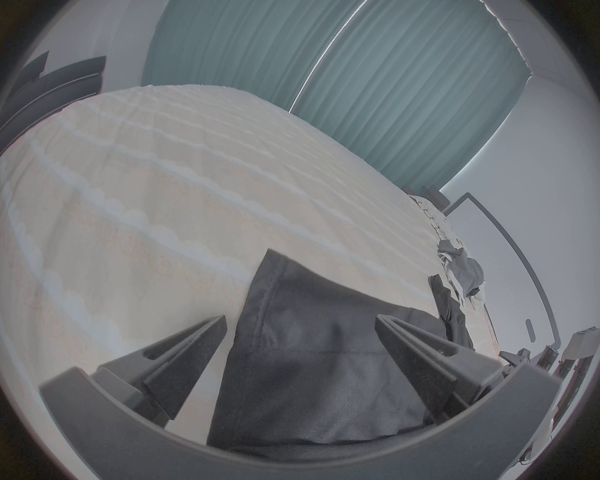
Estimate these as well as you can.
<question>Let me know the depth of the spot at pixel (425,244). A rough figure will do.</question>
<answer>51 centimetres</answer>
<question>Let me know the depth of the spot at pixel (371,287). A rough figure will do.</question>
<answer>19 centimetres</answer>
<question>Let me know the depth of the spot at pixel (162,153). A rough figure will do.</question>
<answer>15 centimetres</answer>
<question>Let me know the depth of the spot at pixel (393,375). A rough figure will do.</question>
<answer>11 centimetres</answer>
<question>Let me know the depth of the spot at pixel (317,376). A rough figure will do.</question>
<answer>9 centimetres</answer>
<question>Let me know the depth of the spot at pixel (162,256). A rough figure will do.</question>
<answer>9 centimetres</answer>
